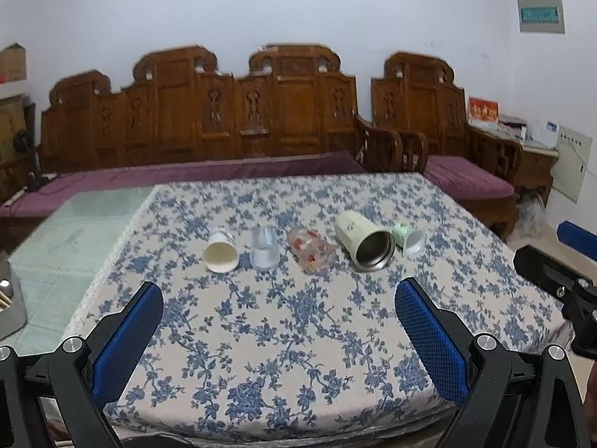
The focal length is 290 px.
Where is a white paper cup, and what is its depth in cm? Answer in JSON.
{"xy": [220, 251], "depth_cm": 54.4}
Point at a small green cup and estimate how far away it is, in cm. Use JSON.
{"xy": [409, 238], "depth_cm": 57.2}
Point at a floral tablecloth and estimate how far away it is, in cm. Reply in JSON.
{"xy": [280, 333], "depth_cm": 41.7}
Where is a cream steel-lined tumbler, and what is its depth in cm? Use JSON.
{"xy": [363, 239], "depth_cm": 51.2}
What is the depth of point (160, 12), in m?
1.355
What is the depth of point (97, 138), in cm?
153.4
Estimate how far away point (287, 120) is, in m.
1.588
